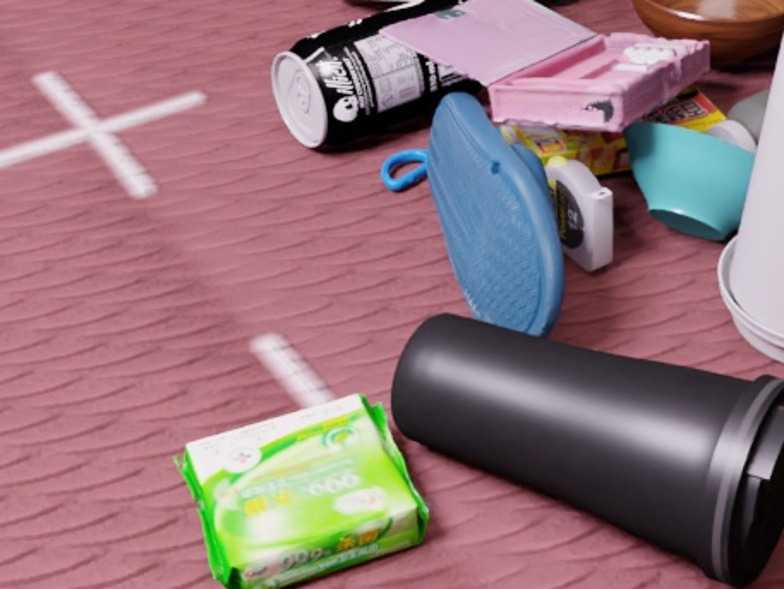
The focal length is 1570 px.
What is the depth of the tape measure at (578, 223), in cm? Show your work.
Edges: (572, 160), (596, 271)
Physical size ≈ 7.4 cm
Apparent size = sqrt((596 - 572)^2 + (271 - 160)^2) = 114 px
Distance from the camera = focal length * physical size / apparent size = 1570 * 7.4 / 114 = 101.9 cm
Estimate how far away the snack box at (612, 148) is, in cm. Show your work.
Edges: (530, 150), (725, 113)
Physical size ≈ 14.3 cm
Apparent size = sqrt((725 - 530)^2 + (150 - 113)^2) = 198 px
Distance from the camera = focal length * physical size / apparent size = 1570 * 14.3 / 198 = 113.4 cm
